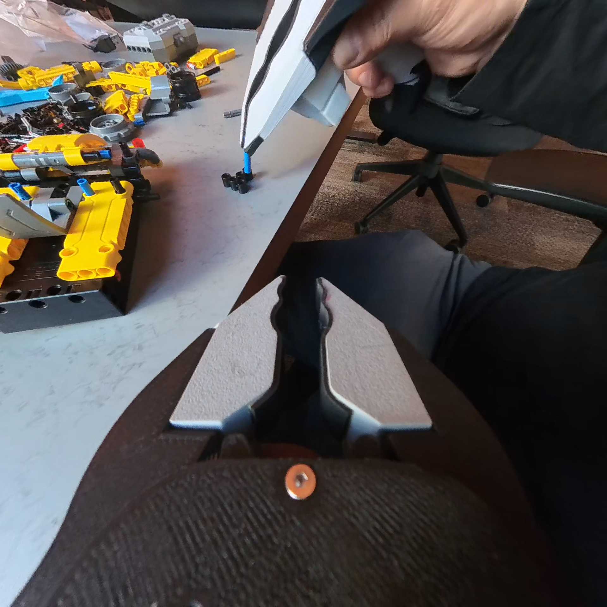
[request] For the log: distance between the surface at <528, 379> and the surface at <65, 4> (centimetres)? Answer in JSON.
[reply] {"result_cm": 95}
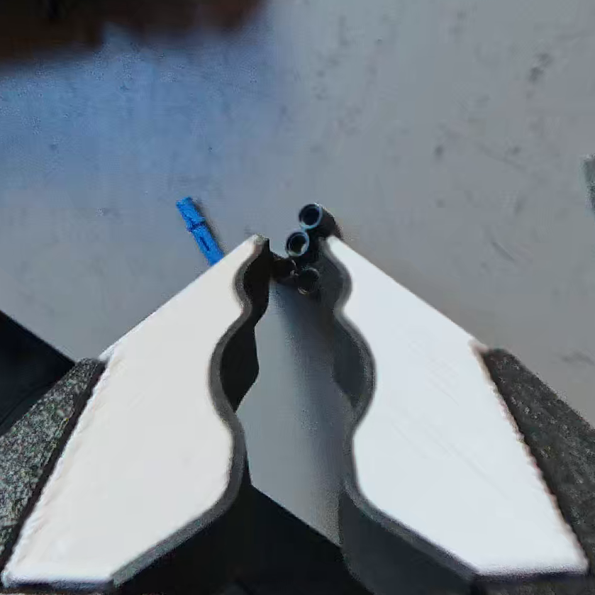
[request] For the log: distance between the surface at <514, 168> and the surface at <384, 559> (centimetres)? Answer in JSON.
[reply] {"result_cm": 11}
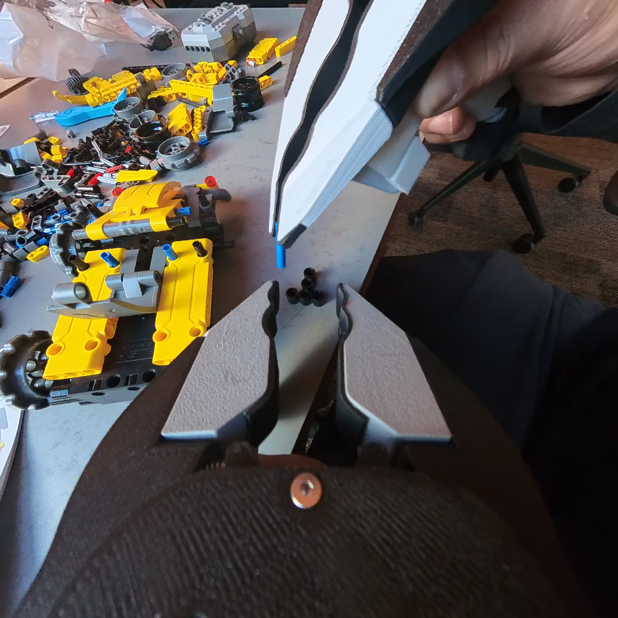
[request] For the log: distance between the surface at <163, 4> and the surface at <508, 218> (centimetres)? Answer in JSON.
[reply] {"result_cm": 121}
